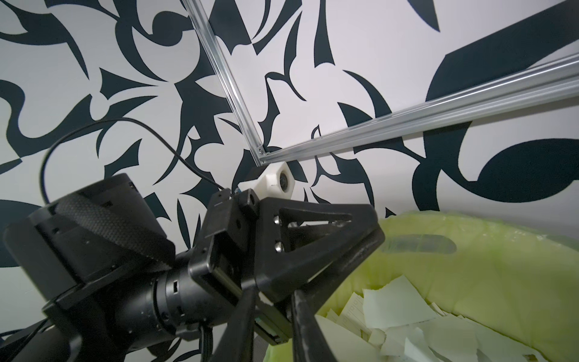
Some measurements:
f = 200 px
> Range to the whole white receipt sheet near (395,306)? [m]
About 0.269m.
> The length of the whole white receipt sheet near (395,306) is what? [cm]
About 7.9cm.
